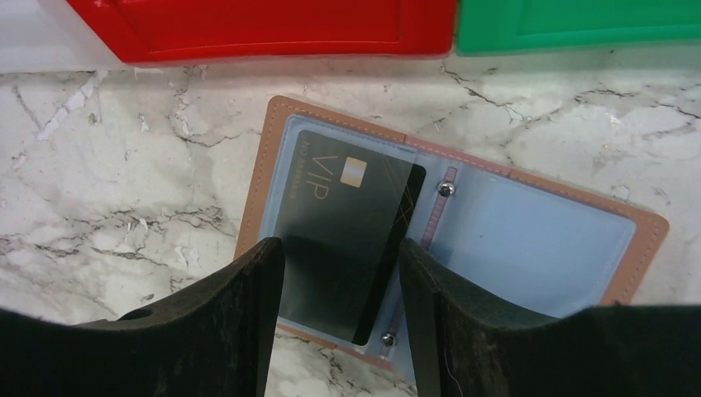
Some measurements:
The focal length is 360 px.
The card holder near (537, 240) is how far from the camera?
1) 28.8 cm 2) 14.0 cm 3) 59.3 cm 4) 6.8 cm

2

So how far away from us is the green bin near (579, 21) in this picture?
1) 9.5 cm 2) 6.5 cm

1

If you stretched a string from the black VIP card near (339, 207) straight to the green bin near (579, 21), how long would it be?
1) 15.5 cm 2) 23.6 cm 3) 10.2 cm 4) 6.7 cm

3

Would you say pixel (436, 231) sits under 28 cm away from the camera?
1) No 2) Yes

2

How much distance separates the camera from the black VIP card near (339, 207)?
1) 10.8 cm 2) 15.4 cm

2

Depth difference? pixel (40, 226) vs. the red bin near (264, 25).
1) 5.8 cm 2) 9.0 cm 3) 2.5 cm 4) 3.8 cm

2

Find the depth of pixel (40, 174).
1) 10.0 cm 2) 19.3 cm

2

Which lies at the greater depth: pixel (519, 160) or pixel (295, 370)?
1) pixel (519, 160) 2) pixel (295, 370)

2

